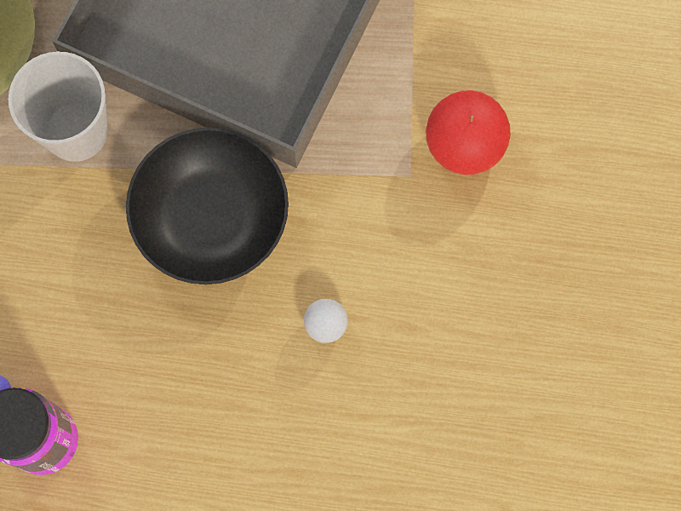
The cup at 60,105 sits 4.5 ft from the camera.
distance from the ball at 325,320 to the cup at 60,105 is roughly 1.1 ft
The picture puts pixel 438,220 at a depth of 4.5 ft.
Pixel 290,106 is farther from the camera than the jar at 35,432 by 0.6 ft.
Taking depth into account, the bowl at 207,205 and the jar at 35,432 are 0.9 ft apart.
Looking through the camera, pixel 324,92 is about 4.4 ft away.
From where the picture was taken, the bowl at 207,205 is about 4.5 ft away.
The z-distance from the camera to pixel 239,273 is 4.3 ft.
